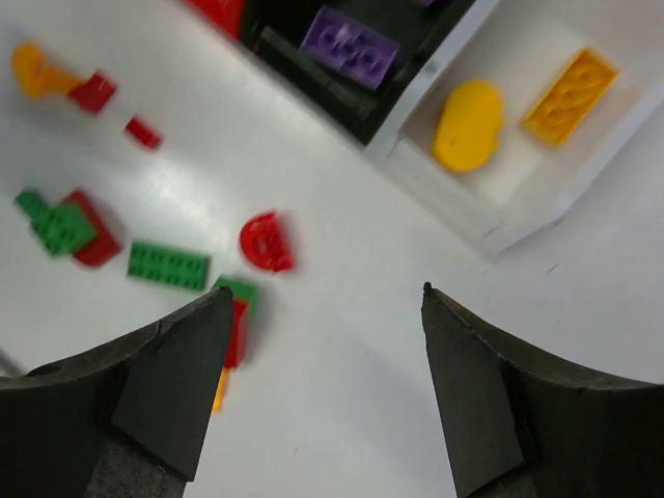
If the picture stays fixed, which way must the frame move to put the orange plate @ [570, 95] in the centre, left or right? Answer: right
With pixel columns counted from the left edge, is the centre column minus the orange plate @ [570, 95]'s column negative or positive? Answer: negative
